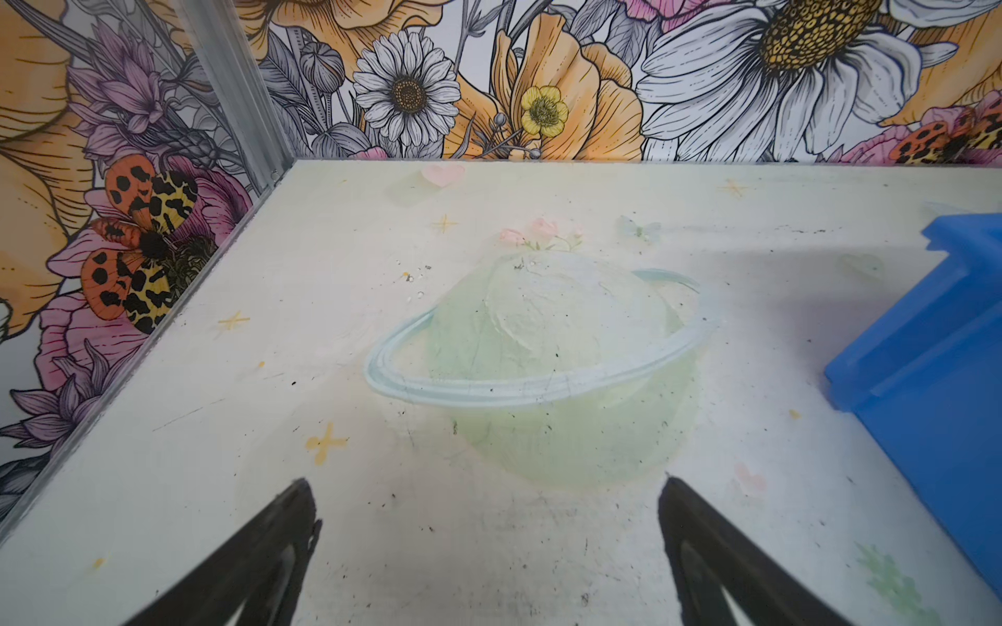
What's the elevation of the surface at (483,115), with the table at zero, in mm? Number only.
37

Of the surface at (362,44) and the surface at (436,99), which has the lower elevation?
surface at (436,99)

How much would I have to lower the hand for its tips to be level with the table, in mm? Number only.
112

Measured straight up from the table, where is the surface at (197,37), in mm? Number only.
127

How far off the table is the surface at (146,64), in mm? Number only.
123

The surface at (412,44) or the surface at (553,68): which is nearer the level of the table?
surface at (553,68)

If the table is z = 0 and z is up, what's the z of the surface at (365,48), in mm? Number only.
106

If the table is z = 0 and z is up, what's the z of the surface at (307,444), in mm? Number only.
0

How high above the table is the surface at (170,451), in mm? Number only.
0

